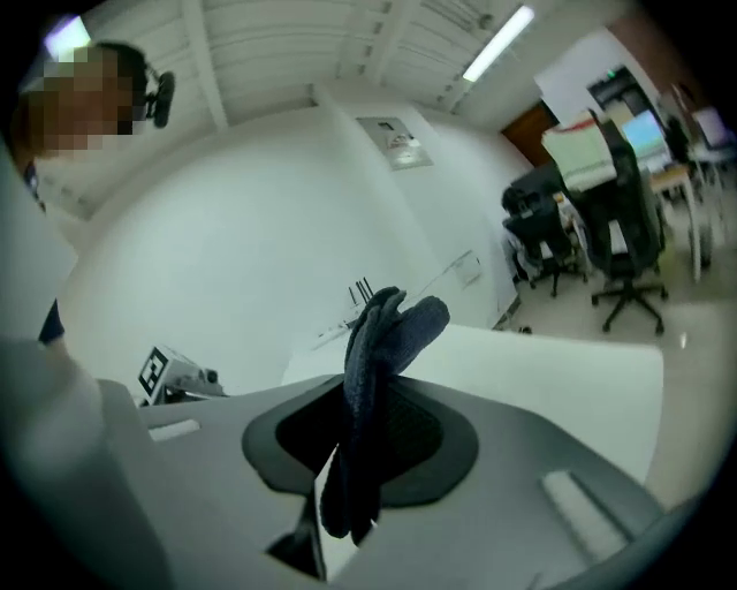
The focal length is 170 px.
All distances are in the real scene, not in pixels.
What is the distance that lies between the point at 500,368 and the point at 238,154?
1.826 m

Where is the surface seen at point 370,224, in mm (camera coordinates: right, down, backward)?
(33, -474, -1222)

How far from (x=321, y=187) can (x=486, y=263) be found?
4.784 feet

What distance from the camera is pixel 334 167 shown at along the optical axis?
1182 millimetres

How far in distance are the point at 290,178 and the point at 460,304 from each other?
1527 millimetres

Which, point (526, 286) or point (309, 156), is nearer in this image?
point (309, 156)

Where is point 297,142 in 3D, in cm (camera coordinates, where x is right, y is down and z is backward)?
(-54.9, -118.7, -110.7)

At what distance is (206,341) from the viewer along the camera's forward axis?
0.837 metres

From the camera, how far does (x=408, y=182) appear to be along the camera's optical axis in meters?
1.132

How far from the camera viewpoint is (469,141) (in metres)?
1.892

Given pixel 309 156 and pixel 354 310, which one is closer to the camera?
pixel 354 310

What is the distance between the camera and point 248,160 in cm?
98.2

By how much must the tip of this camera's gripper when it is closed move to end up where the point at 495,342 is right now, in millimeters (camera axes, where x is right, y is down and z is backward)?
(280, 59, -201)

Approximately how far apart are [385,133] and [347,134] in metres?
0.317

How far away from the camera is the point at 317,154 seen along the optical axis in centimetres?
114.9

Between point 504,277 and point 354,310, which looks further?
point 504,277

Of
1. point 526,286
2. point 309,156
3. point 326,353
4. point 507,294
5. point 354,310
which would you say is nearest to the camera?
point 326,353

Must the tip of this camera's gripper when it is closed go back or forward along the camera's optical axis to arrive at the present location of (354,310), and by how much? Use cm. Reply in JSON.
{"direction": "forward", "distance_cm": 83.5}

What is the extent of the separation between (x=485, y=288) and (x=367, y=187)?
1.250 meters

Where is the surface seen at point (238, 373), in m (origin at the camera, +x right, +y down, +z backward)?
(-0.787, 0.526, -0.881)

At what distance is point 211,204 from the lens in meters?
0.891

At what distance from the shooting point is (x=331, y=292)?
110.2 centimetres

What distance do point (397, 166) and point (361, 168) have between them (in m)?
0.308

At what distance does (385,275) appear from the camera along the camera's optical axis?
1.219 metres

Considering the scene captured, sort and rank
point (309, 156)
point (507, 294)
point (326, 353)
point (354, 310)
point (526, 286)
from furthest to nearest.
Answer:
1. point (526, 286)
2. point (507, 294)
3. point (309, 156)
4. point (354, 310)
5. point (326, 353)

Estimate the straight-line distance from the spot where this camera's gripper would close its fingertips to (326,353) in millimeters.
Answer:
730

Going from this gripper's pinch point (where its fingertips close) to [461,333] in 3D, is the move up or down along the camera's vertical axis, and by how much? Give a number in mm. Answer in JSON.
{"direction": "down", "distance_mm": 62}
